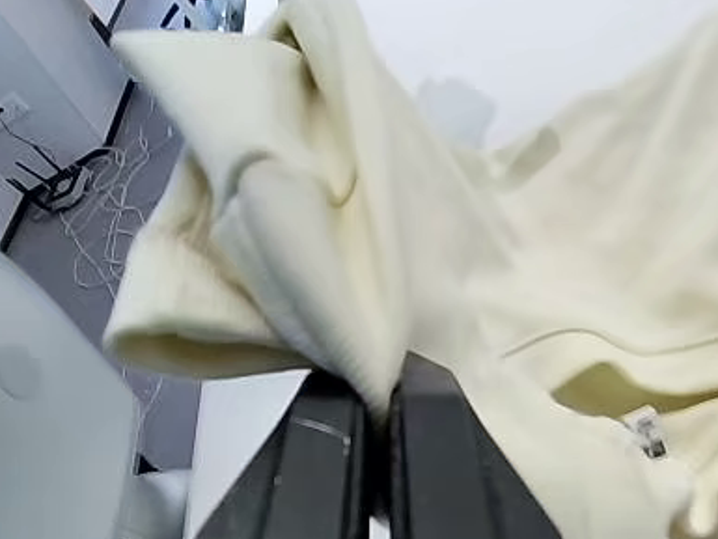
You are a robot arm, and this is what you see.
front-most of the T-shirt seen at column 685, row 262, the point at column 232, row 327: point at column 232, row 327
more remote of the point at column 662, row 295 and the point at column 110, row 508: point at column 110, row 508
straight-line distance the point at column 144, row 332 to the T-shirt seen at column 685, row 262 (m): 0.18
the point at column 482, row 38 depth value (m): 0.38
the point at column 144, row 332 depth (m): 0.09
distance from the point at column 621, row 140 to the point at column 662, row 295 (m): 0.09
